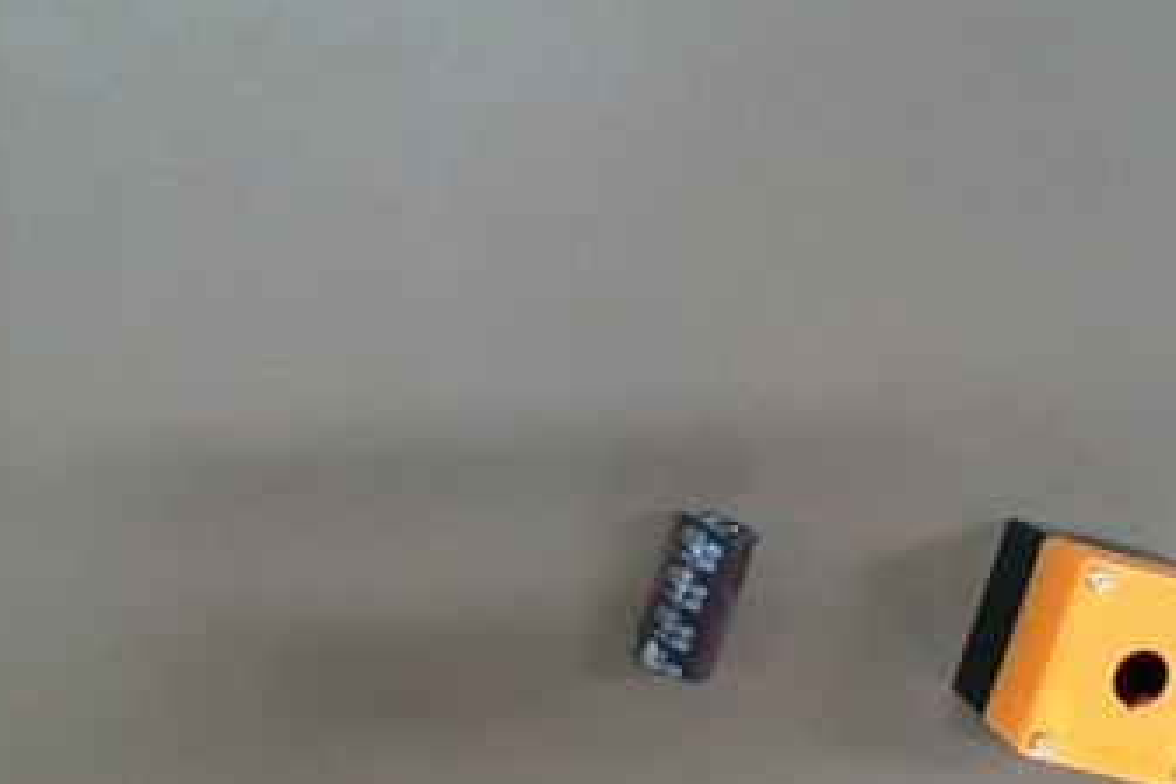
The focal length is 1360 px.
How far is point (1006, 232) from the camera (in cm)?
52.4
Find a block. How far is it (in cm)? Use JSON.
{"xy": [1107, 649], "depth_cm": 49.2}
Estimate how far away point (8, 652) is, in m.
0.536
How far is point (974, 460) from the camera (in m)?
0.541
